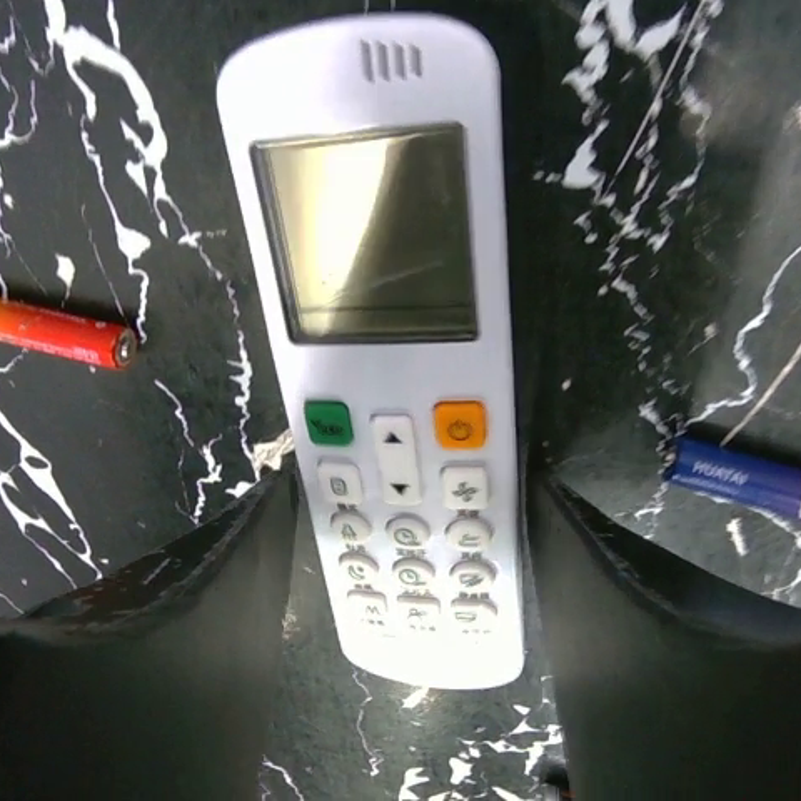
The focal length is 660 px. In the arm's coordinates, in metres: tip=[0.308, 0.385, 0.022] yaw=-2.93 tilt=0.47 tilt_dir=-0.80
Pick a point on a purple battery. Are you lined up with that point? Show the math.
Purple battery: at (755, 483)
Going straight down, the gripper lands at: (414, 492)
Error right in the image ≈ 0.070 m
Error up in the image ≈ 0.011 m
Image right, in the arm's axes = (cos(yaw), sin(yaw)) = (cos(-2.93), sin(-2.93)) = (-0.978, -0.210)
Image up, in the arm's axes = (-sin(yaw), cos(yaw)) = (0.210, -0.978)
Move = error right * image right + error up * image up = 0.070 * (-0.978, -0.210) + 0.011 * (0.210, -0.978) = (-0.066, -0.025) m
Goal = tip + move = (0.308, 0.385) + (-0.066, -0.025) = (0.242, 0.360) m
Distance to move = sqrt((-0.066)^2 + (-0.025)^2) = 0.071 m
Lined up (within 0.02 m)? 0.071 >= 0.02, so no
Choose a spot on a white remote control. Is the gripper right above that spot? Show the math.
White remote control: at (361, 120)
Going straight down, the gripper lands at: (414, 492)
Error right in the image ≈ -0.004 m
Error up in the image ≈ 0.079 m
Image right, in the arm's axes = (cos(yaw), sin(yaw)) = (cos(-2.93), sin(-2.93)) = (-0.978, -0.210)
Image up, in the arm's axes = (-sin(yaw), cos(yaw)) = (0.210, -0.978)
Move = error right * image right + error up * image up = -0.004 * (-0.978, -0.210) + 0.079 * (0.210, -0.978) = (0.021, -0.076) m
Goal = tip + move = (0.308, 0.385) + (0.021, -0.076) = (0.329, 0.309) m
Distance to move = sqrt(0.021^2 + (-0.076)^2) = 0.079 m
Lined up (within 0.02 m)? 0.079 >= 0.02, so no
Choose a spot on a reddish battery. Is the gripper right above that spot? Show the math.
Reddish battery: at (99, 342)
Going straight down, the gripper lands at: (414, 492)
Error right in the image ≈ -0.074 m
Error up in the image ≈ 0.031 m
Image right, in the arm's axes = (cos(yaw), sin(yaw)) = (cos(-2.93), sin(-2.93)) = (-0.978, -0.210)
Image up, in the arm's axes = (-sin(yaw), cos(yaw)) = (0.210, -0.978)
Move = error right * image right + error up * image up = -0.074 * (-0.978, -0.210) + 0.031 * (0.210, -0.978) = (0.079, -0.015) m
Goal = tip + move = (0.308, 0.385) + (0.079, -0.015) = (0.387, 0.370) m
Distance to move = sqrt(0.079^2 + (-0.015)^2) = 0.080 m
Lined up (within 0.02 m)? 0.080 >= 0.02, so no
